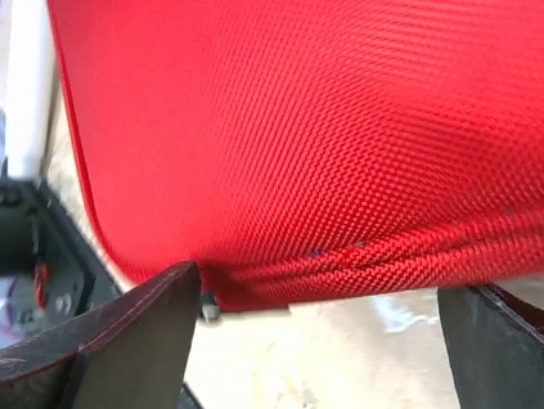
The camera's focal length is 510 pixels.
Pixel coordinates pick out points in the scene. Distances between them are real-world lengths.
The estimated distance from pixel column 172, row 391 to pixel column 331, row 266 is 5.0 centimetres.
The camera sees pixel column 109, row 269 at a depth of 39.5 centimetres.
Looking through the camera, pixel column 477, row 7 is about 10.4 centimetres away.
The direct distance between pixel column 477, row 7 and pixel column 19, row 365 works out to 10.8 centimetres.
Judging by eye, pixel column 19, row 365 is 7.7 centimetres from the camera.
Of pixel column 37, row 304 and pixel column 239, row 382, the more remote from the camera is pixel column 37, row 304.
